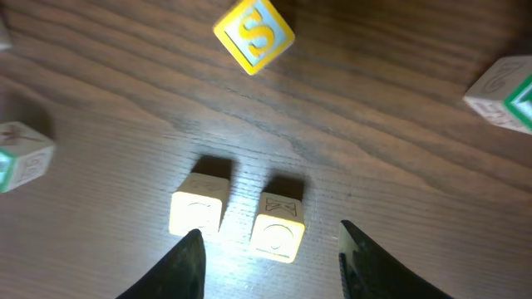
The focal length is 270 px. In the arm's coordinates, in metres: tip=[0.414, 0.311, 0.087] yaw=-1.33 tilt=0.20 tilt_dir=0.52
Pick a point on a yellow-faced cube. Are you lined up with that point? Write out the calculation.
Yellow-faced cube: at (279, 223)
Spot straight below the gripper: (271, 167)
Gap right in the image ~ 0.007 m
Gap up in the image ~ -0.026 m
Image right, in the arm's axes = (cos(yaw), sin(yaw)) = (cos(-1.33), sin(-1.33)) = (0.238, -0.971)
Image up, in the arm's axes = (-sin(yaw), cos(yaw)) = (0.971, 0.238)
Move = gap right * image right + gap up * image up = 0.007 * (0.238, -0.971) + (-0.026) * (0.971, 0.238) = (-0.024, -0.013) m
New position = tip + move = (0.414, 0.311) + (-0.024, -0.013) = (0.390, 0.298) m
Distance to move = sqrt((-0.024)**2 + (-0.013)**2) = 0.027 m
Lined up (within 0.02 m)? 0.027 >= 0.02, so no
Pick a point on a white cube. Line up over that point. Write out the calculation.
White cube: at (27, 146)
Spot straight below the gripper: (271, 167)
Gap right in the image ~ -0.156 m
Gap up in the image ~ 0.016 m
Image right, in the arm's axes = (cos(yaw), sin(yaw)) = (cos(-1.33), sin(-1.33)) = (0.238, -0.971)
Image up, in the arm's axes = (-sin(yaw), cos(yaw)) = (0.971, 0.238)
Move = gap right * image right + gap up * image up = -0.156 * (0.238, -0.971) + 0.016 * (0.971, 0.238) = (-0.022, 0.155) m
New position = tip + move = (0.414, 0.311) + (-0.022, 0.155) = (0.392, 0.466) m
Distance to move = sqrt((-0.022)**2 + 0.155**2) = 0.157 m
Lined up already (within 0.02 m)? 0.157 >= 0.02, so no
